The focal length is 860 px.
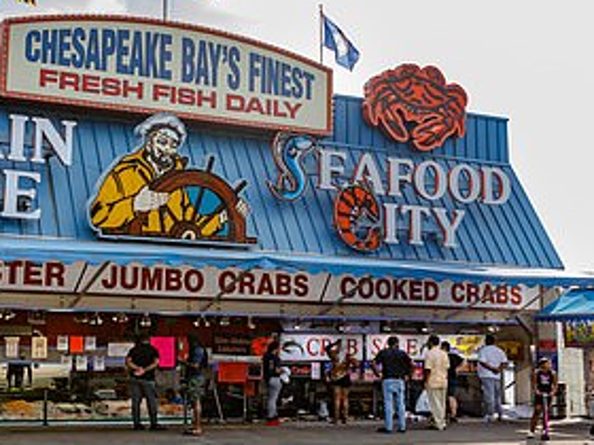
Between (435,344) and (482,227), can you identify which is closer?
(435,344)

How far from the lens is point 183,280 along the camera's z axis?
17.8 metres

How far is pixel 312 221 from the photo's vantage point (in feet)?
67.8

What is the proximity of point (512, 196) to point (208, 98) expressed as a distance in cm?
894

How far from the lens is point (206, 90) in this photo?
796 inches

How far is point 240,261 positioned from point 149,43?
6569 mm

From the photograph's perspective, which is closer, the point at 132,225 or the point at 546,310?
the point at 132,225

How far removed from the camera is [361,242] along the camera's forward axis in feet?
67.9

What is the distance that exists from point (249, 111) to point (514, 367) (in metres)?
9.08

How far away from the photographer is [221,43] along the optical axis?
812 inches

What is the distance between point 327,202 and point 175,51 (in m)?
5.16

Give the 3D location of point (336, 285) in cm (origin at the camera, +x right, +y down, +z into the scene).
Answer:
(82, 137, 1924)

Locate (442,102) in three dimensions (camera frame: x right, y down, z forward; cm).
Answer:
(375, -317, 2366)

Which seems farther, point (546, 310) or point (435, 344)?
point (546, 310)

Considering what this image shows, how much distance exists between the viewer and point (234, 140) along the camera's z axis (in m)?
20.8

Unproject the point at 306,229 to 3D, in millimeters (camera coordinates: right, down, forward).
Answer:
(189, 169, 20333)

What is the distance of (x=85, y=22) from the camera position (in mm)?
19083

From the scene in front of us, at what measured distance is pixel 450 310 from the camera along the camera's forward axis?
2122 centimetres

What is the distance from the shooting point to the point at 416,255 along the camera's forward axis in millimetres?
21381

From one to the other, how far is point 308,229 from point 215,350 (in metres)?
3.58

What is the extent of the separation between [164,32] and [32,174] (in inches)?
193
